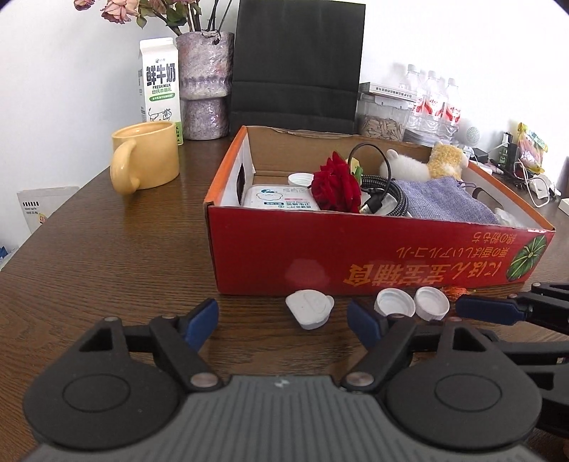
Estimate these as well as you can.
Depth-wise, the red cardboard box at (355, 248) or the dark wood desk at (107, 248): which comes first? Answer: red cardboard box
Okay, how far behind the spot at pixel (332, 426) does the spot at pixel (349, 42) sit, in meters? Digits only. Answer: 0.360
Need depth of the spot at pixel (192, 359) from the camera. Answer in meters. Digits only. Answer: 0.067
Tell me the distance from the camera to the spot at pixel (233, 224). Answer in meters. Digits only. Answer: 0.143
Could you figure out which of the spot at pixel (218, 178) and the spot at pixel (368, 49) is farther away? Answer: spot at pixel (368, 49)
From where this photo was taken, how far away is the spot at pixel (425, 103), in meters? Digits only. Answer: 0.525
